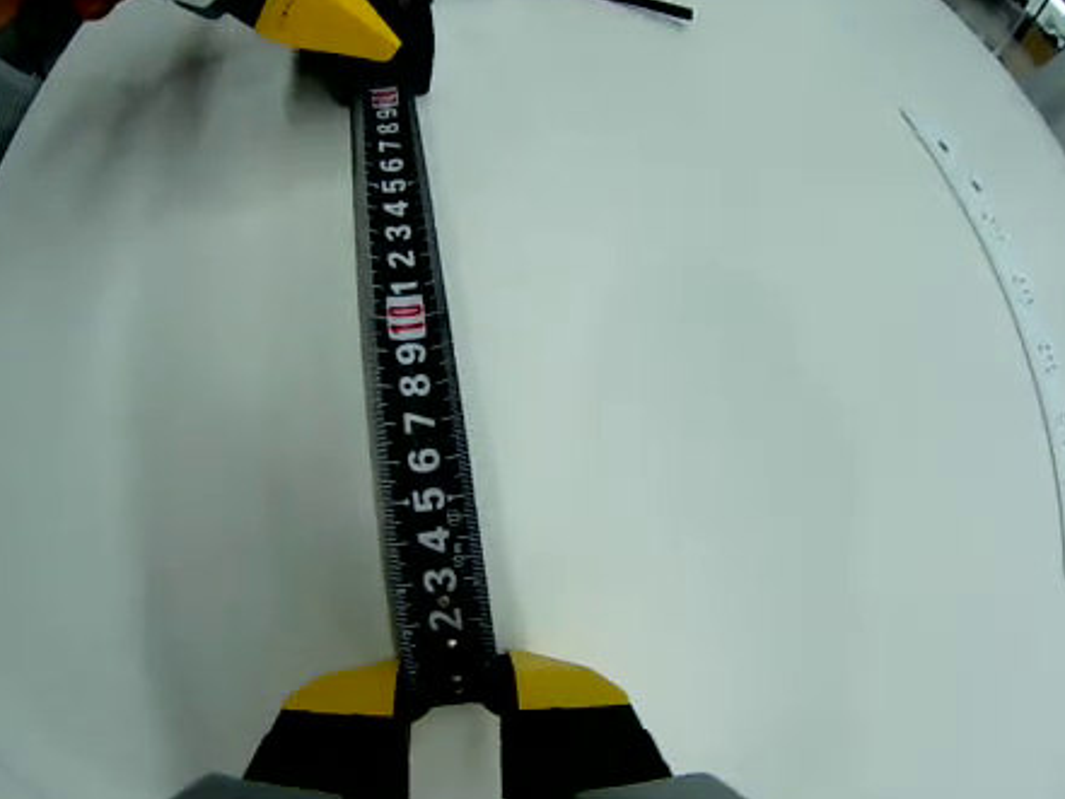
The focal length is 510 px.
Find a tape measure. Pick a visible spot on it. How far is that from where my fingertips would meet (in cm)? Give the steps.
Where the fingertips would meet: at (474, 650), depth ≈ 12.5 cm
Tape measure: at (431, 527), depth ≈ 11.7 cm
Forward = object depth - fingertip depth = 11.7 - 12.5 = -0.8 cm
Right of the fingertips ≈ -1.1 cm
Down from the fingertips ≈ -3.6 cm
Total distance = √(forward² + right² + down²) = √((-0.8)² + (-1.1)² + (-3.6)²) = 3.8 cm
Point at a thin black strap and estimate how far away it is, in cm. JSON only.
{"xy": [638, 1], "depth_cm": 19.0}
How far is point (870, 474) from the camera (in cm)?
13.1
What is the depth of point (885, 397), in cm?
13.7
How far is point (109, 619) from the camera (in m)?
0.127
